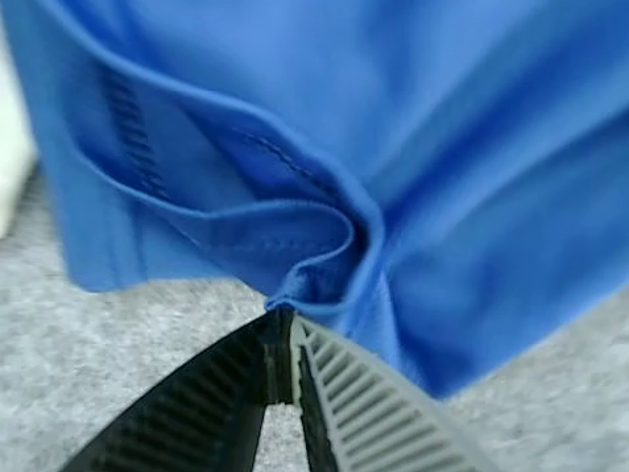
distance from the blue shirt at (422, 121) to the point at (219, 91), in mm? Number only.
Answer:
44
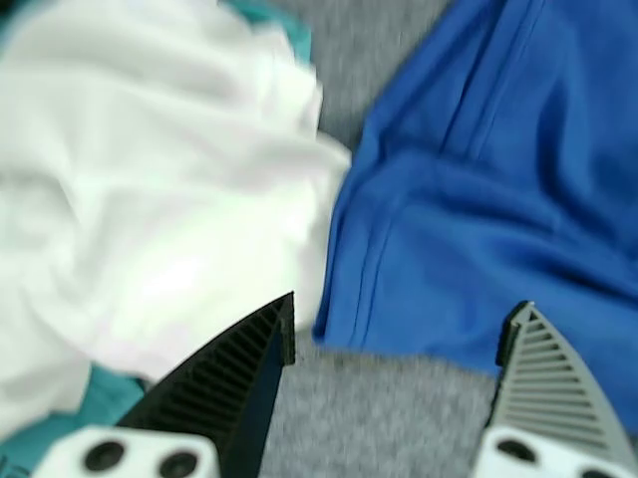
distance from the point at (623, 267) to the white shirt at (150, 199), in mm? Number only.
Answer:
203
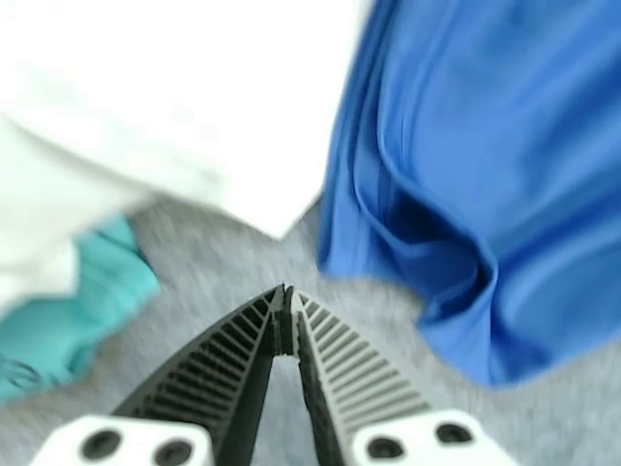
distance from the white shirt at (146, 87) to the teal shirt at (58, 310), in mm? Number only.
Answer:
97
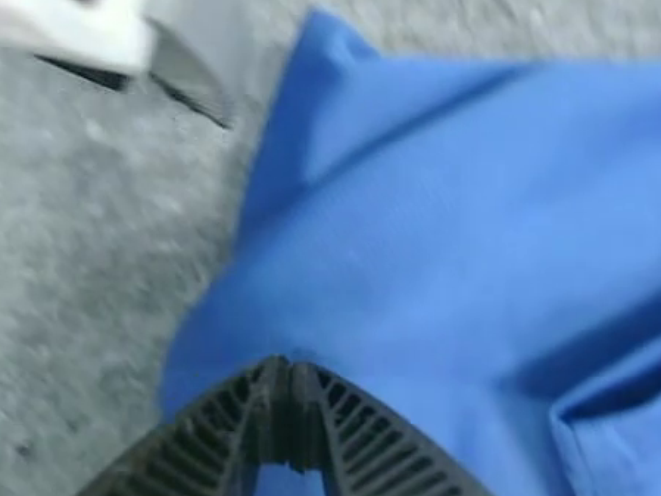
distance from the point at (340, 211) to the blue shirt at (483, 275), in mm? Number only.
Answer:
42
